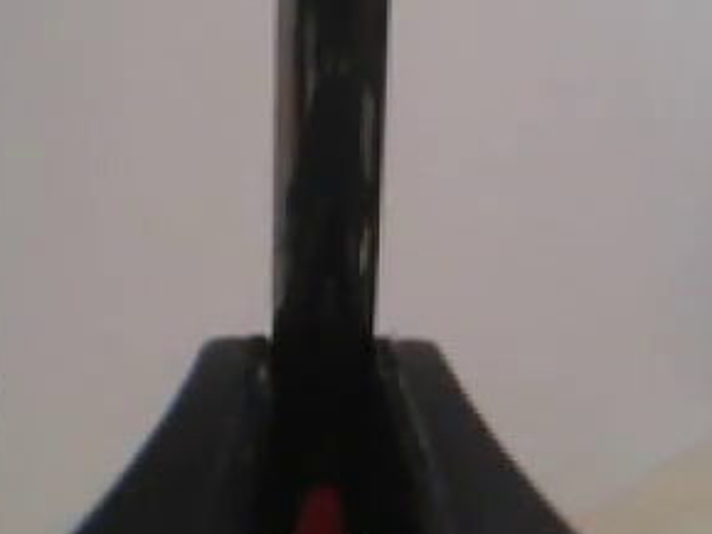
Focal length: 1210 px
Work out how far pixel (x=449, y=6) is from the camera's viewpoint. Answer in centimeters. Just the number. 50.2
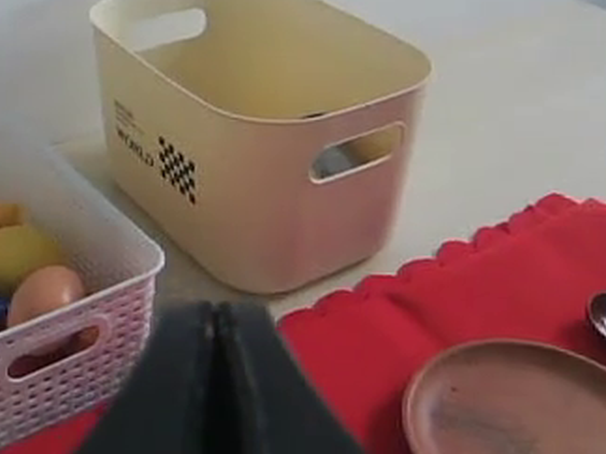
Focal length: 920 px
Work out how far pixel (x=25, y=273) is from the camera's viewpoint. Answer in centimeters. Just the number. 55.2
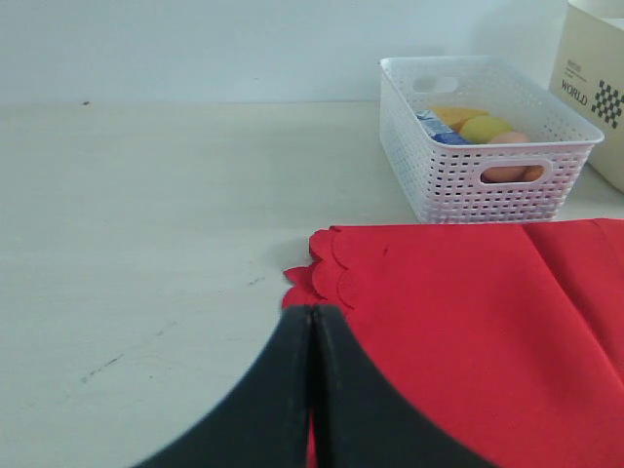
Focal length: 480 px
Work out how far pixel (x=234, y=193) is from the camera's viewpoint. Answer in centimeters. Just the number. 47.7
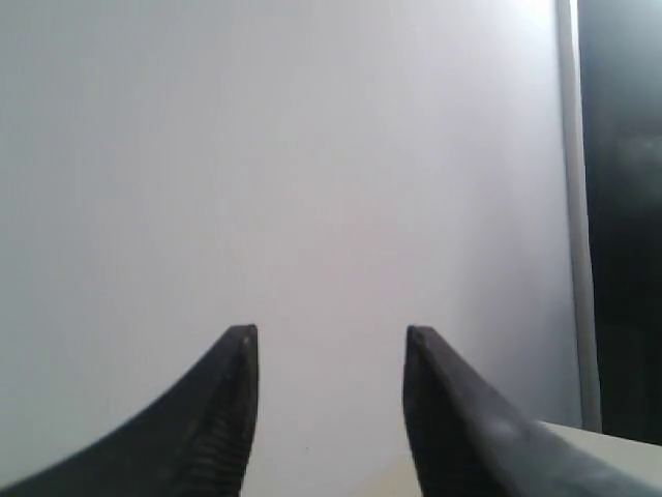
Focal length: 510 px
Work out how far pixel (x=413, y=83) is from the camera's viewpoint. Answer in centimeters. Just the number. 62.3
